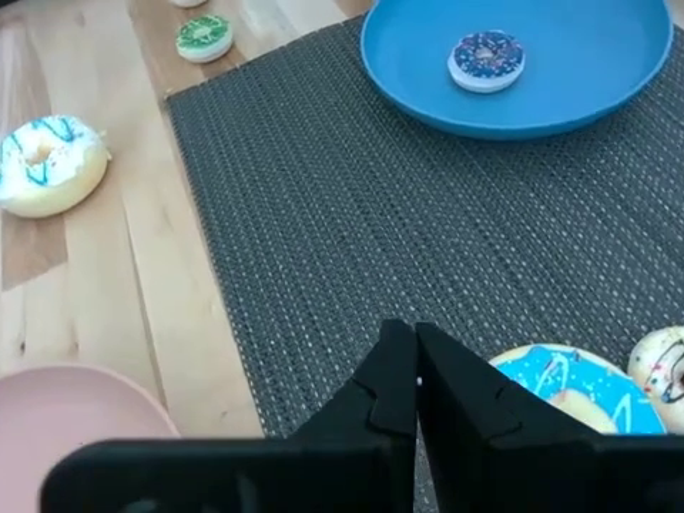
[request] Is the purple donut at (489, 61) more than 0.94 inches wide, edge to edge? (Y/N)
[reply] Y.
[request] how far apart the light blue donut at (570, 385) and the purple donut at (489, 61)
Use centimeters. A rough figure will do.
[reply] About 22 centimeters.
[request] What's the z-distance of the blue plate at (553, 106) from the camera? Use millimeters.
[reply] Its depth is about 300 millimeters.
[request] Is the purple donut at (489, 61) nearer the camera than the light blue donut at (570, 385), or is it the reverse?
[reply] The light blue donut, it seems.
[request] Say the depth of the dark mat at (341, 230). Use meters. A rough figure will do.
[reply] Looks like 0.28 meters.
